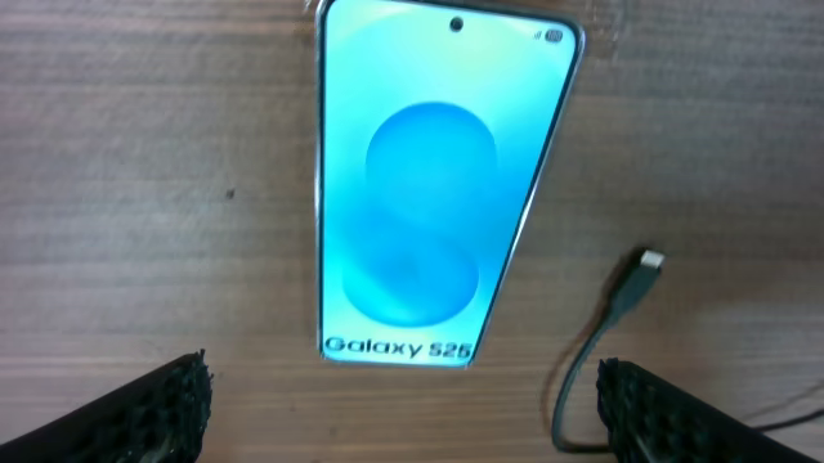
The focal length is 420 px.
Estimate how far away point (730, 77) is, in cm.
13.0
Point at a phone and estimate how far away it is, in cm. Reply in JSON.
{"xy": [444, 75], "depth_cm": 11.4}
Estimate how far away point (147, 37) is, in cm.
11.2
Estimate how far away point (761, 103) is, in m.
0.136
